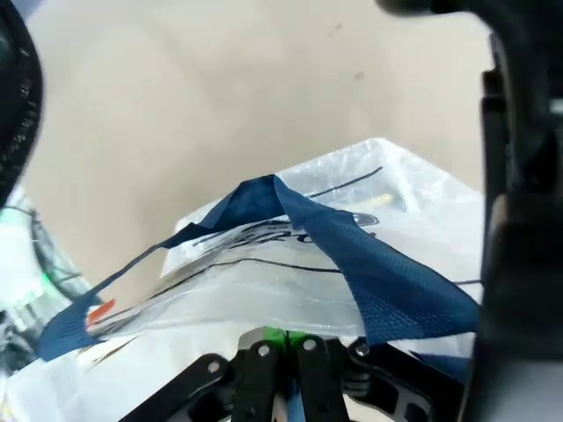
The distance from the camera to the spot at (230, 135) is 0.327 m.
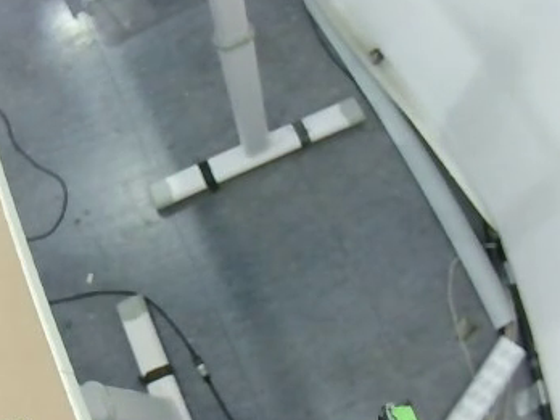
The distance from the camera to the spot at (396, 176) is 1.168 m.
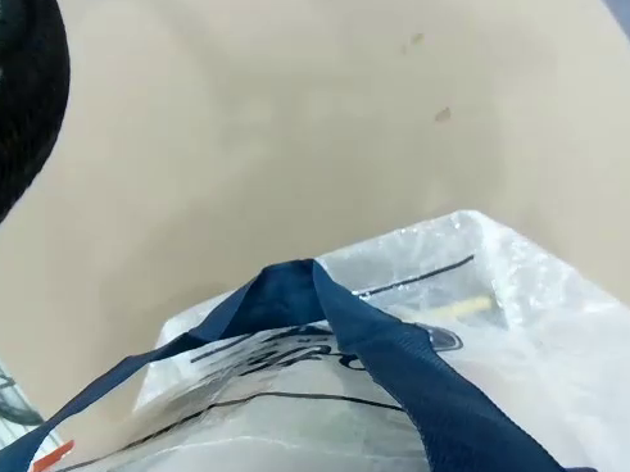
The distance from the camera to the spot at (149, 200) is 0.320 m.
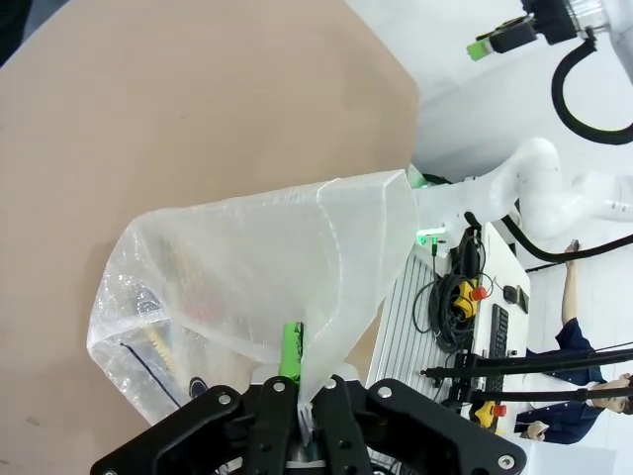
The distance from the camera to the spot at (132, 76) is 0.320 m.
